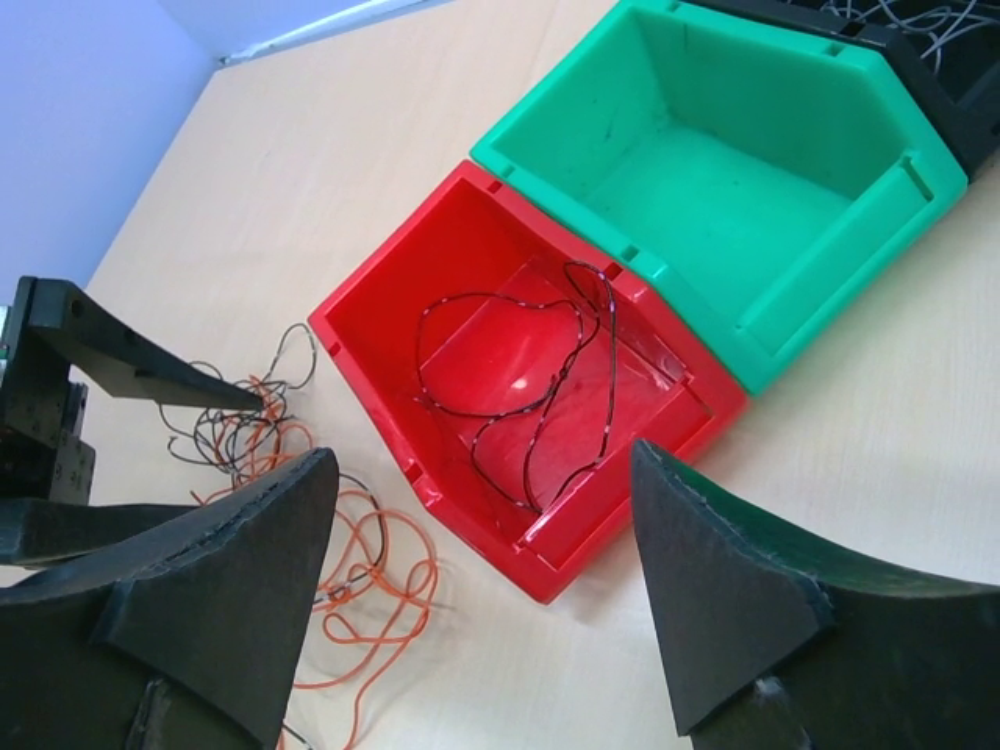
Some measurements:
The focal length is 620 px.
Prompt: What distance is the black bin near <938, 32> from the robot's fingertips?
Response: roughly 30.3 centimetres

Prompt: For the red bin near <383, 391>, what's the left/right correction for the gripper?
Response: left by 5.1 centimetres

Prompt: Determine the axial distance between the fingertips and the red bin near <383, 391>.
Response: roughly 10.3 centimetres

